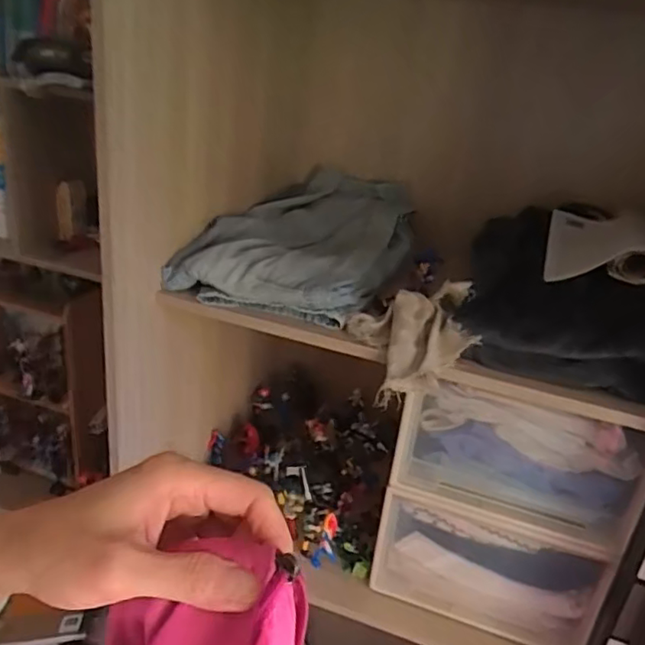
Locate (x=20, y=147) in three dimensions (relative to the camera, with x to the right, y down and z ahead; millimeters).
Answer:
(-622, -361, 1223)

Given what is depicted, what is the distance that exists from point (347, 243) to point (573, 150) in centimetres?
70.2

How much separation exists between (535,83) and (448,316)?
705mm

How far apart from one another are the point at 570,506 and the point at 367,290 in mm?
419

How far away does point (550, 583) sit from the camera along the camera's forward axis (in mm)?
912

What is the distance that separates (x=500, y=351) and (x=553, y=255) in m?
0.221

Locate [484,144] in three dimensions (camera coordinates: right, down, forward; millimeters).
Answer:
(391, -431, 1438)

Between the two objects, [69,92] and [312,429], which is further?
[312,429]

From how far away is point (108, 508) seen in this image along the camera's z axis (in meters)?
0.259

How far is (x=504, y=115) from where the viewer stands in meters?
1.340

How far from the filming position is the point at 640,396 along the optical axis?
0.749 meters

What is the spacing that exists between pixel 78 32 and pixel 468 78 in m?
0.752

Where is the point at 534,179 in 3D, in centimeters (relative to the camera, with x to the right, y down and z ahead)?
(54.5, -36.8, 153.0)

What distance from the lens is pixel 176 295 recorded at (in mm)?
871

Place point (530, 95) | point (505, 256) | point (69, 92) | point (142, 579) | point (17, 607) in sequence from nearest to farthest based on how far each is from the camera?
1. point (142, 579)
2. point (505, 256)
3. point (69, 92)
4. point (17, 607)
5. point (530, 95)

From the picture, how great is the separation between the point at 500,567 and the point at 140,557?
32.08 inches

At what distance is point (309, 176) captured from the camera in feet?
3.949

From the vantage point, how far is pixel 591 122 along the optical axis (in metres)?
1.349

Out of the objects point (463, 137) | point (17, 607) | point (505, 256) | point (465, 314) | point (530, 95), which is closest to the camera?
point (465, 314)

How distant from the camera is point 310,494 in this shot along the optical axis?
1063 mm

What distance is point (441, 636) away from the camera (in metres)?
0.937

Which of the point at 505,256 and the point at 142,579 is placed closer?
the point at 142,579

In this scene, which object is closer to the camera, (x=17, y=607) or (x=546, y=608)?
(x=546, y=608)
